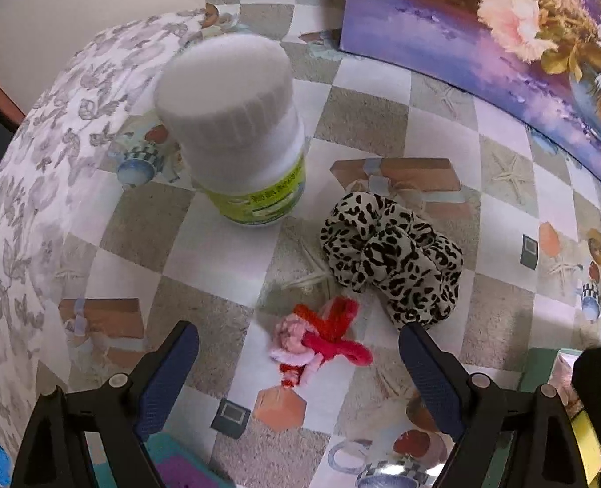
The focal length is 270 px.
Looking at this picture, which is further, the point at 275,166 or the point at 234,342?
the point at 234,342

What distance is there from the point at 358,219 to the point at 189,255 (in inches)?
4.24

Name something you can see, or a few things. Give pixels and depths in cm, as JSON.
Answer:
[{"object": "leopard-print scrunchie", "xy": [391, 255], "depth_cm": 12.7}, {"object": "green label", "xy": [262, 198], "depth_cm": 12.4}]

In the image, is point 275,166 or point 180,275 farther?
point 180,275

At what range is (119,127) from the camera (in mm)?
203

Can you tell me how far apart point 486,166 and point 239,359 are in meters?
0.231

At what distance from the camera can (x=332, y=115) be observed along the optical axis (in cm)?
19.3

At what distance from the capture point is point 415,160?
18.1 cm

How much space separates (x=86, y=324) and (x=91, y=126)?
8.09 inches

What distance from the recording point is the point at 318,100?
198 millimetres

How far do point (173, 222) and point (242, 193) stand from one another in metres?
0.085

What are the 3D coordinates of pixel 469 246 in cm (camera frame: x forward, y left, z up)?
(16.2, -11.6, -0.1)

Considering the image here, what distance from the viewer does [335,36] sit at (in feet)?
0.737

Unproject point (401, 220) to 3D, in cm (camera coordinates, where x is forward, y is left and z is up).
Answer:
(13.4, -5.2, 1.2)

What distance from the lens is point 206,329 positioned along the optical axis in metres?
0.154

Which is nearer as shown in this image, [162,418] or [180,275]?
[162,418]

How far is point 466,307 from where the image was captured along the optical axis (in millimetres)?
152

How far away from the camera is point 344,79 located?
0.671 feet
